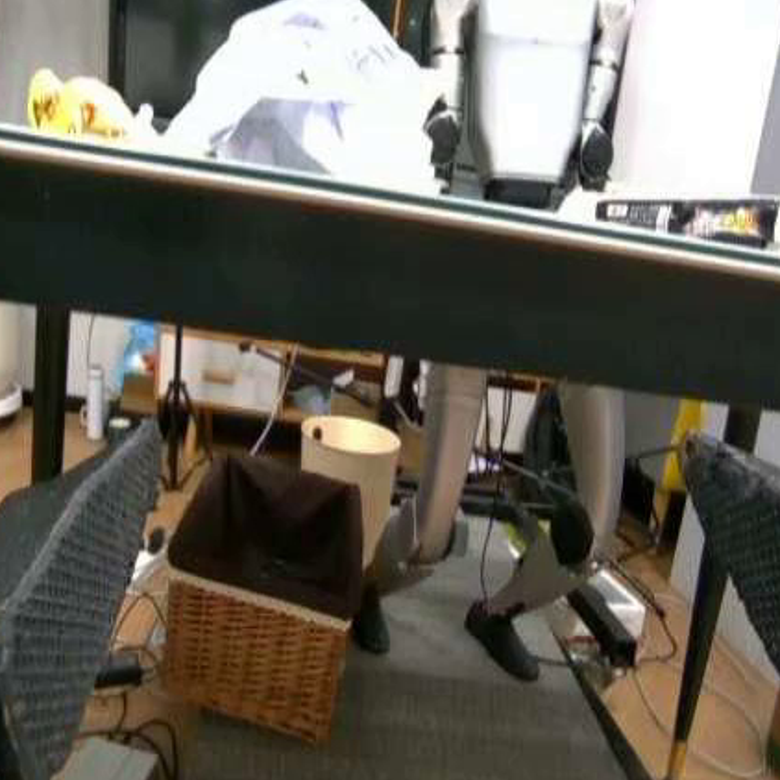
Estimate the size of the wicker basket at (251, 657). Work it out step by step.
Physical size ≈ 29.0 cm
Edges: (168, 632), (336, 683)
Size in the image = √((336 - 168)² + (683 - 632)²) = 176 px
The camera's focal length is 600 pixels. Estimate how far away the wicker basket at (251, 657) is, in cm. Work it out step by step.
Depth = focal length · physical size / size in the image = 600 · 29.0 / 176 = 98.9 cm
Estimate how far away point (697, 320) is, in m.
0.236
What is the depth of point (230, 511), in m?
1.307
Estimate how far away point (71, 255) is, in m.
0.221
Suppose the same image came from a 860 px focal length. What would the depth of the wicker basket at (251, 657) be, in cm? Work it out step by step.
Depth = focal length · physical size / size in the image = 860 · 29.0 / 176 = 141.7 cm
